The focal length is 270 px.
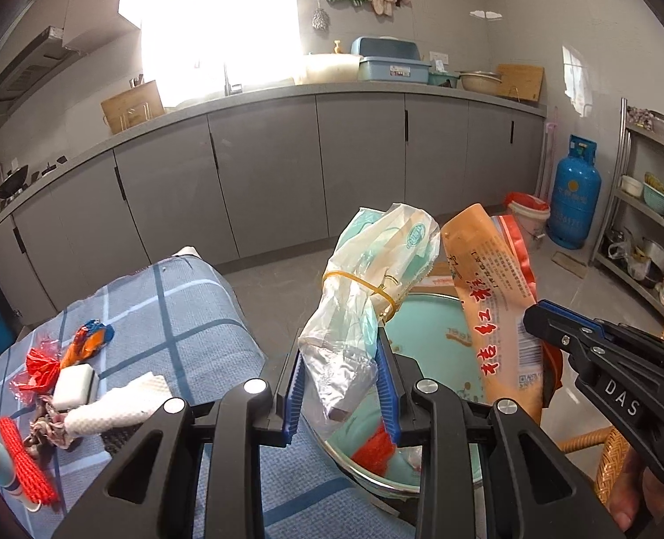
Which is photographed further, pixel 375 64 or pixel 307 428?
pixel 375 64

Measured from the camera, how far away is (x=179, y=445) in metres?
0.05

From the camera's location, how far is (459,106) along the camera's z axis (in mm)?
1074

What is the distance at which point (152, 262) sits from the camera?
3.436ft

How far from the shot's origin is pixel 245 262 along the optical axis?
1225 millimetres

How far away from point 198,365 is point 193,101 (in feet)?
5.05

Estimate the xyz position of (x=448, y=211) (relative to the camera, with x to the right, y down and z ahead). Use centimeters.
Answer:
(65.9, -33.1, 141.1)

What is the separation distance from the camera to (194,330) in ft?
0.89

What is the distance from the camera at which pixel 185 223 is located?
3.340ft

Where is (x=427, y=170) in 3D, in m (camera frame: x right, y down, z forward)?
(0.472, -0.495, 1.230)

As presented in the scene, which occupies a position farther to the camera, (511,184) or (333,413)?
(511,184)

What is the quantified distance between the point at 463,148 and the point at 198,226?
1.36 metres

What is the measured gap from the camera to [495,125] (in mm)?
1181

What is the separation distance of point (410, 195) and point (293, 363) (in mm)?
1320

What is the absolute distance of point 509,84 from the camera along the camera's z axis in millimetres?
1310

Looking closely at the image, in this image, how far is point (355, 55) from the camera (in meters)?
0.87

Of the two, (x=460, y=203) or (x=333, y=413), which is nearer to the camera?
(x=333, y=413)

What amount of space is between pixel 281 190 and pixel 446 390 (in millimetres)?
1103

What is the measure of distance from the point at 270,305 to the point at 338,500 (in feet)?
3.13

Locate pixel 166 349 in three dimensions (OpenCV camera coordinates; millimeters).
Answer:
(-180, 87, 247)

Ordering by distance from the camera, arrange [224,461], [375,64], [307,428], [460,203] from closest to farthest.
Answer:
1. [224,461]
2. [307,428]
3. [375,64]
4. [460,203]

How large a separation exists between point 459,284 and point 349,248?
0.09 metres

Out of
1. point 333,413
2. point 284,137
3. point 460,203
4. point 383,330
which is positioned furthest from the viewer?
point 460,203
